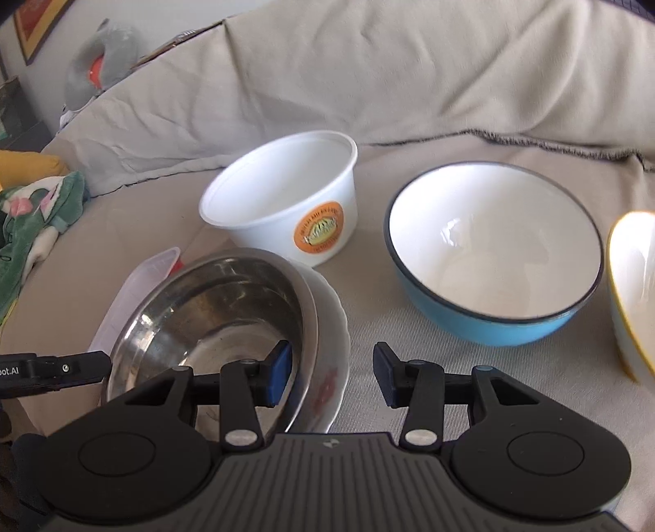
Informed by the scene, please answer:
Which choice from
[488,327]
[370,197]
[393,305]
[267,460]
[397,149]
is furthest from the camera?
[397,149]

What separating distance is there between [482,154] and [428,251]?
0.788ft

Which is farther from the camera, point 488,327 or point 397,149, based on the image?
point 397,149

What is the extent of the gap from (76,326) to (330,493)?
515 mm

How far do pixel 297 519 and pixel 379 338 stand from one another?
19.9cm

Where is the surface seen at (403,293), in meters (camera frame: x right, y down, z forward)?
(0.059, 0.014, 0.248)

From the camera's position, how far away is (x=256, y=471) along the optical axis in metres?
0.046

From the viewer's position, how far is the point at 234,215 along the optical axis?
0.283m

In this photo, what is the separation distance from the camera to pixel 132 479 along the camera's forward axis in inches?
1.44

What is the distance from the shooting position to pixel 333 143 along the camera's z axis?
275 millimetres

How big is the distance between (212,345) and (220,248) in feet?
0.709

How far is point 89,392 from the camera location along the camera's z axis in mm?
259

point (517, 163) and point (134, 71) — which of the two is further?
point (134, 71)

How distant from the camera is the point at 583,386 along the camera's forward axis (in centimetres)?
15.4

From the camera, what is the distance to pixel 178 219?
465 mm

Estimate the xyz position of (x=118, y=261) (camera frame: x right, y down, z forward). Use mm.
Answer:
(-364, -26, 428)

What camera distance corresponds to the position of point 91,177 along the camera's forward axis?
710 millimetres

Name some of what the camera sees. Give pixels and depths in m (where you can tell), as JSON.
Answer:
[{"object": "blue bowl", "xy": [491, 254]}, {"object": "white tub", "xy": [287, 197]}, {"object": "plate", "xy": [332, 327]}, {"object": "steel bowl", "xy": [217, 315], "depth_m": 0.188}]
